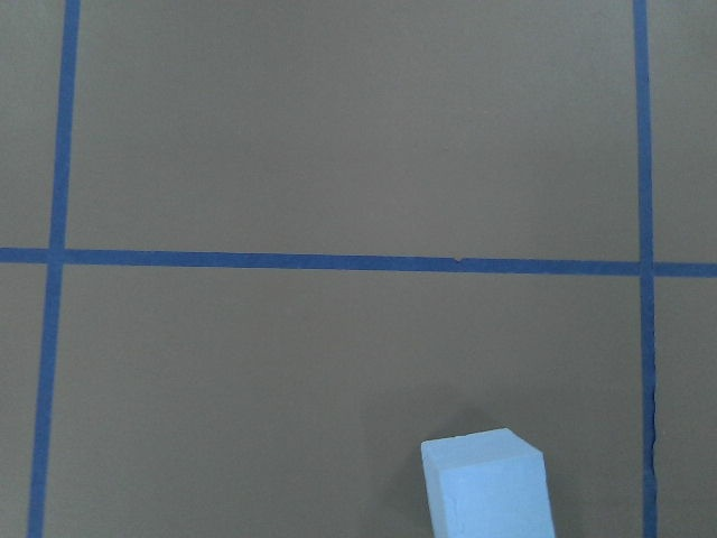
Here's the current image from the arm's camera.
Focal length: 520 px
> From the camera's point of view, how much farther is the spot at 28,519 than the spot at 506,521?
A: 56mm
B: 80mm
A
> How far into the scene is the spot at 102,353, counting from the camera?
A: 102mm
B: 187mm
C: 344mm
C
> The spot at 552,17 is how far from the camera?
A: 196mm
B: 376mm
B
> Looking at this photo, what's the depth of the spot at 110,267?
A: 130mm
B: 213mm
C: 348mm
C
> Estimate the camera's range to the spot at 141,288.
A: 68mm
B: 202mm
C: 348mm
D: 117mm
C
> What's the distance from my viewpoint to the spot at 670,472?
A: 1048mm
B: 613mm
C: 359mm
C
